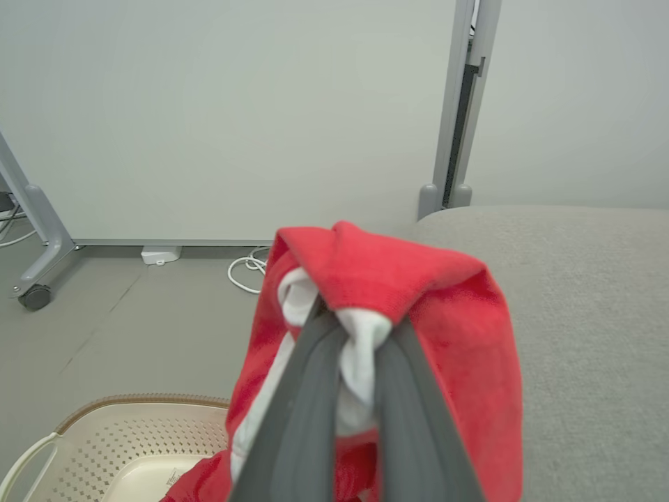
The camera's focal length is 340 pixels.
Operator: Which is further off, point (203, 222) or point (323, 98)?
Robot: Point (203, 222).
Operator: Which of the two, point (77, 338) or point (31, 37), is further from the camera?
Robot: Point (77, 338).
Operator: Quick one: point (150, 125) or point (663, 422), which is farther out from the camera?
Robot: Point (150, 125).
